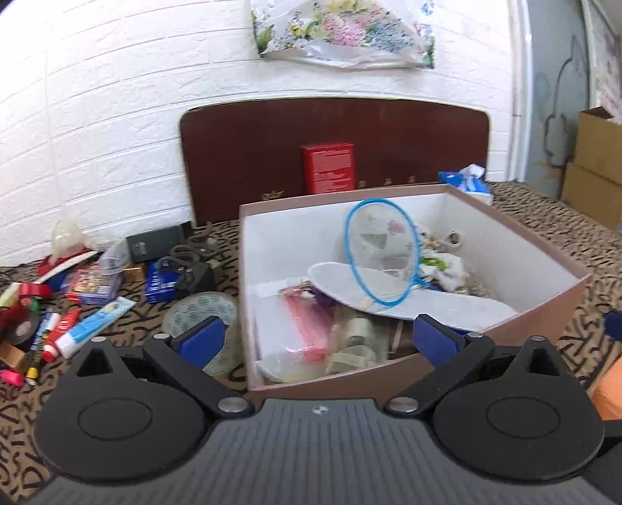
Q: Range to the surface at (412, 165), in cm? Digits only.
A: 67.1
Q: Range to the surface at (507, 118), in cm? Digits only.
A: 75.4
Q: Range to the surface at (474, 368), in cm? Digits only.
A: 7.4
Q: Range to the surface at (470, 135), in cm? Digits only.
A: 68.6
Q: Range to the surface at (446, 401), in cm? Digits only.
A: 6.0
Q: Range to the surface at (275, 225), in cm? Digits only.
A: 34.2
